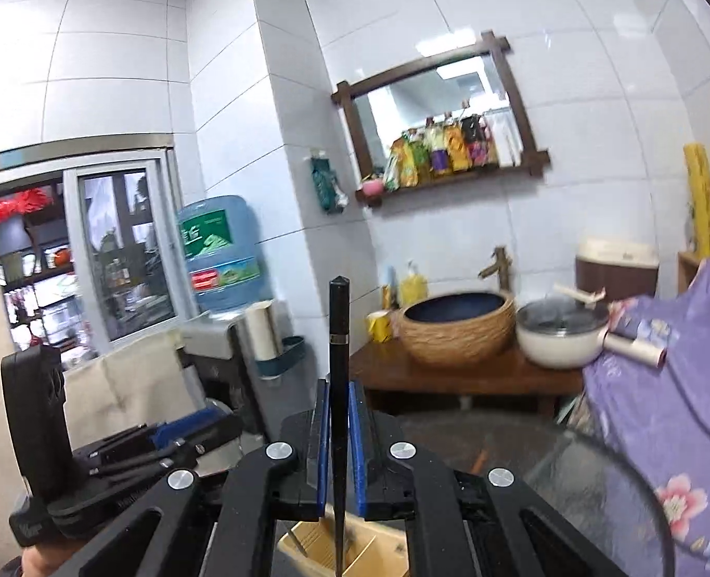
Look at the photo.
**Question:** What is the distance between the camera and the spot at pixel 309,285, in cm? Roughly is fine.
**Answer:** 107 centimeters

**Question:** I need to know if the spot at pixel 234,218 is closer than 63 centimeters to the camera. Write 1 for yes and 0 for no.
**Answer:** 0

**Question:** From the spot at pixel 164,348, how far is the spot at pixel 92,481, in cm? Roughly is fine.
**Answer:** 110 centimeters

